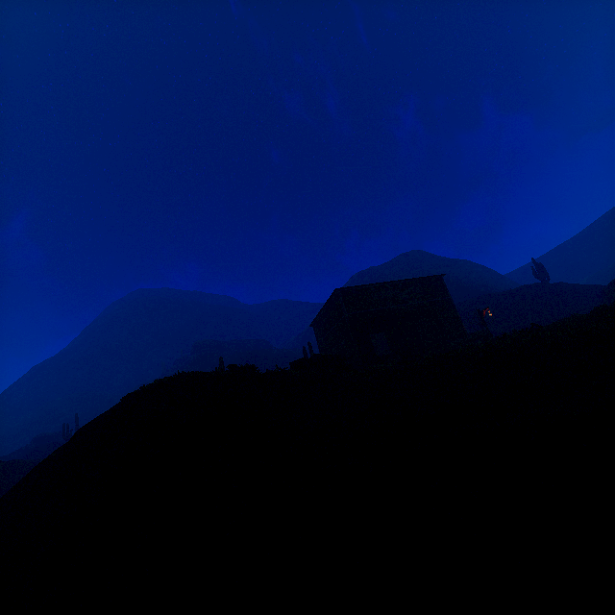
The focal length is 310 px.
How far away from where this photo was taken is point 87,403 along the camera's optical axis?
205 ft

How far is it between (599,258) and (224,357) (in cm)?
9499

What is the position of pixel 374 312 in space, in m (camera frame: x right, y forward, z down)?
(5.22, 24.02, 0.41)

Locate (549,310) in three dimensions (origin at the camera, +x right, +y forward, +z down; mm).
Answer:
(27974, 35594, 389)

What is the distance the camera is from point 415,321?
24594 mm

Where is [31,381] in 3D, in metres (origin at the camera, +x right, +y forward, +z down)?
(-71.82, 79.94, 19.11)

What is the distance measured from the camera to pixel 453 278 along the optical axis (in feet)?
183

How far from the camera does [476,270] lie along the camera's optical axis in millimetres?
62344

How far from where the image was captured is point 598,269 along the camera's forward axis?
76.4 metres

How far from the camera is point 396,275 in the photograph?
6544 cm

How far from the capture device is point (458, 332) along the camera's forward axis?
991 inches

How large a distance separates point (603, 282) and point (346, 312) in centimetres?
6664

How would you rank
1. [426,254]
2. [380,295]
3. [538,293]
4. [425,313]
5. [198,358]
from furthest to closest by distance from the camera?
1. [426,254]
2. [198,358]
3. [538,293]
4. [380,295]
5. [425,313]

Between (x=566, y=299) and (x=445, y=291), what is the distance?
2155 cm

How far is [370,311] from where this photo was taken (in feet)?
78.6

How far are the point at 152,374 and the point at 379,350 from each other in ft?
223

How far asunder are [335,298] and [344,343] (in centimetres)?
365

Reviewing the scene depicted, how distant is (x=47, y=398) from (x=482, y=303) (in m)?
95.6

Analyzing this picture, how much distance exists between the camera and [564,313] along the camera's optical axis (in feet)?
116

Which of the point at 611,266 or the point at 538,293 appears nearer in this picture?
the point at 538,293

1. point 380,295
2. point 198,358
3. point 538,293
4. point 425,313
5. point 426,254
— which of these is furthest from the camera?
point 426,254

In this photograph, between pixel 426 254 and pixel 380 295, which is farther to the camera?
pixel 426 254
